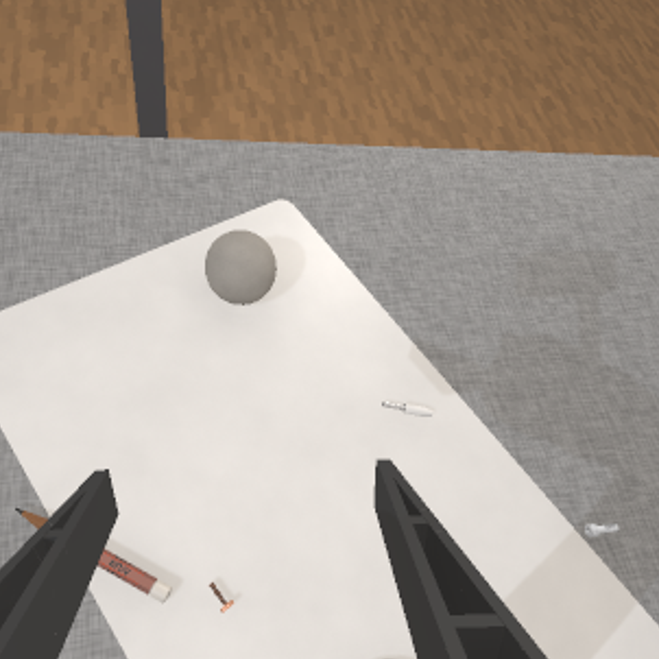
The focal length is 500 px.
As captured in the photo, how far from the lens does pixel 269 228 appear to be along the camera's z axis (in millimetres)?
474

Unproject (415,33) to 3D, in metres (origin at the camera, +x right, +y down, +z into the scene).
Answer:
(0.368, -1.298, 2.591)

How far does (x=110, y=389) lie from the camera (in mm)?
348

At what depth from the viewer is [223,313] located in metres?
0.410

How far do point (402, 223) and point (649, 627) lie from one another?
389 millimetres

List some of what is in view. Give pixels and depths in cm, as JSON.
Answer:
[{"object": "plug", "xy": [409, 409], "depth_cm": 39.3}, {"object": "ball", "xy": [241, 267], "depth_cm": 37.5}, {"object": "bolt", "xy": [598, 529], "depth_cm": 37.3}, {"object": "pencil", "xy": [118, 568], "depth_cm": 27.3}]

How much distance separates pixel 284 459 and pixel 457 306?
0.222 metres

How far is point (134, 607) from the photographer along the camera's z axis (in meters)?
0.271

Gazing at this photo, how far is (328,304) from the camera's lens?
441 millimetres

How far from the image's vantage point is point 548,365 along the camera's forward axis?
0.463 meters

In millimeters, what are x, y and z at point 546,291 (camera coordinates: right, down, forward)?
(205, -30, 515)

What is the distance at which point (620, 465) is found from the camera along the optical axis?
0.421 meters

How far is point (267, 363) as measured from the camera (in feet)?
1.290
